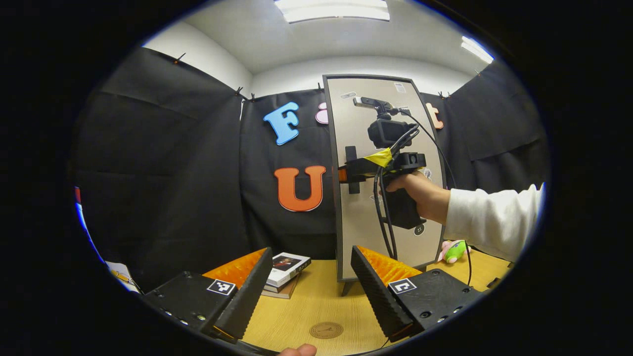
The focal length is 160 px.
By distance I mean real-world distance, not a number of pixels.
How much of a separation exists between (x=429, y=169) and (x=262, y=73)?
7.538 feet

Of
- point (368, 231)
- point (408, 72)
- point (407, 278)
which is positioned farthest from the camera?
point (408, 72)

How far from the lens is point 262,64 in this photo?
155.8 centimetres

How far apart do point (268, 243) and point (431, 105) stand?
1.774m

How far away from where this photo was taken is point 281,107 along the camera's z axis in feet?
3.500

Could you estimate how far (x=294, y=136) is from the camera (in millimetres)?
1023

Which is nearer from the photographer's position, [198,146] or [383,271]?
[383,271]

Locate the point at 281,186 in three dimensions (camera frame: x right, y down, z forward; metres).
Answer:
(-0.207, 0.050, 0.954)

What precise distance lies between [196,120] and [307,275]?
1.141m

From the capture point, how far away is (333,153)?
0.473 metres

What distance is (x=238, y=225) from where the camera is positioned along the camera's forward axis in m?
0.889

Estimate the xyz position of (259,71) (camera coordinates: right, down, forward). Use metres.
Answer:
(-0.795, -1.765, 1.680)

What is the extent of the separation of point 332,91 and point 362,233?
0.563 m

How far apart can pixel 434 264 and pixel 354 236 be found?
52.2 centimetres

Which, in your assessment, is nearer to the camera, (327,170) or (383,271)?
(383,271)

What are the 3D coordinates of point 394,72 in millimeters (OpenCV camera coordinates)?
(939, -1420, 1267)

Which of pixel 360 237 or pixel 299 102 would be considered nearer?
pixel 360 237

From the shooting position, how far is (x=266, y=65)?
1.592m

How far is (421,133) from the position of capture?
447 mm

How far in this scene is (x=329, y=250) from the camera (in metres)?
0.862

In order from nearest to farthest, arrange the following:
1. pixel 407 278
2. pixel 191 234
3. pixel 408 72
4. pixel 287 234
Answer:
pixel 407 278
pixel 191 234
pixel 287 234
pixel 408 72

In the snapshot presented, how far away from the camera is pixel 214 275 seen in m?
0.076

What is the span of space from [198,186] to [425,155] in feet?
3.462
